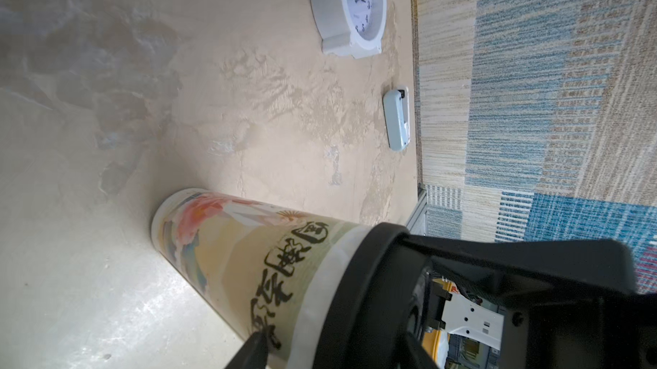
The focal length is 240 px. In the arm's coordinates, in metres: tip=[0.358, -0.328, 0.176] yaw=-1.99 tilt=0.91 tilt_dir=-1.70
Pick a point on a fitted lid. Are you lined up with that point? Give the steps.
Fitted lid: pixel (338, 298)
Where the gripper would land if lowered straight down: (334, 345)
Offset right in the image ≈ -0.004 m
Offset up in the image ≈ 0.023 m
Image right, in the arm's axes = (cos(yaw), sin(yaw)) = (cos(-1.99), sin(-1.99)) = (-0.407, -0.913)
Image up, in the arm's axes = (-sin(yaw), cos(yaw)) = (0.913, -0.407)
Move = offset right * image right + offset up * image up = -0.004 * (-0.407, -0.913) + 0.023 * (0.913, -0.407) = (0.023, -0.006) m
New position = tip + move = (0.358, -0.328) + (0.023, -0.006) = (0.381, -0.334) m
Distance to move = sqrt(0.023^2 + (-0.006)^2) = 0.024 m
Lined up (within 0.02 m)? 0.024 >= 0.02, so no
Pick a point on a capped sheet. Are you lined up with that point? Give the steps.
Capped sheet: pixel (315, 294)
Where the gripper would land if lowered straight down: (334, 345)
Offset right in the image ≈ -0.006 m
Offset up in the image ≈ 0.024 m
Image right, in the arm's axes = (cos(yaw), sin(yaw)) = (cos(-1.99), sin(-1.99)) = (-0.407, -0.913)
Image up, in the arm's axes = (-sin(yaw), cos(yaw)) = (0.913, -0.407)
Move = offset right * image right + offset up * image up = -0.006 * (-0.407, -0.913) + 0.024 * (0.913, -0.407) = (0.024, -0.004) m
New position = tip + move = (0.358, -0.328) + (0.024, -0.004) = (0.382, -0.332) m
Distance to move = sqrt(0.024^2 + (-0.004)^2) = 0.024 m
Lined up (within 0.02 m)? 0.024 >= 0.02, so no
